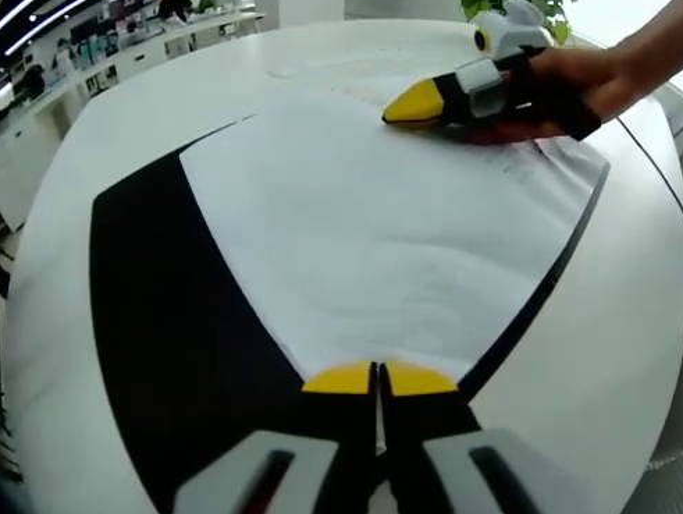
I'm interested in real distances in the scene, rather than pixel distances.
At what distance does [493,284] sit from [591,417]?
0.321ft

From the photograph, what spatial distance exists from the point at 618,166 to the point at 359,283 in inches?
14.12

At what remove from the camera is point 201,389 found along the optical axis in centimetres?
12.0

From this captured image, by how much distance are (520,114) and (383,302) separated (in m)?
0.198

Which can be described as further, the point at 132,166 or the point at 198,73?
the point at 198,73

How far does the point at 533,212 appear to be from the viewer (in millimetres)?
172

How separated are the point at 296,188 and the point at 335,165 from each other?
0.124 feet

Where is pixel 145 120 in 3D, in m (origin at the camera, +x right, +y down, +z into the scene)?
(-0.303, -0.190, 0.331)

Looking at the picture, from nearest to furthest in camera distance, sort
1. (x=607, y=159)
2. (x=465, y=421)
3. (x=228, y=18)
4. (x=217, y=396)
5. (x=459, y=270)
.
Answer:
(x=465, y=421)
(x=217, y=396)
(x=459, y=270)
(x=607, y=159)
(x=228, y=18)

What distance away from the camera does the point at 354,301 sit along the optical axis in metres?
0.146

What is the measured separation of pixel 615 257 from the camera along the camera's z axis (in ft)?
0.489

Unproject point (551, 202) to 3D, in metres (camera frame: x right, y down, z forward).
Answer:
(0.157, -0.038, 0.176)

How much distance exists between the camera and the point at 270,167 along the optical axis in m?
0.219

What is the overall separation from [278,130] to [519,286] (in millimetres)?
241

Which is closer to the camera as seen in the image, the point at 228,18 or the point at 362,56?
the point at 362,56

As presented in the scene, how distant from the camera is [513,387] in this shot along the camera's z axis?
11.2 centimetres

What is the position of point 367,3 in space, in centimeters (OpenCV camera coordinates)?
(19.7, -284.8, 239.0)

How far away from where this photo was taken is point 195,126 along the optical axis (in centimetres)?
29.0

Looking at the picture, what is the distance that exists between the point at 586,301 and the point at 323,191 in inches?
7.49

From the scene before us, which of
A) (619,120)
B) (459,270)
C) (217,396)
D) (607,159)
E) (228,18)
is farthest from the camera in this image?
(228,18)

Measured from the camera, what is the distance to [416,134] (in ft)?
0.774

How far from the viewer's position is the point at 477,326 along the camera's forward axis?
5.15 inches
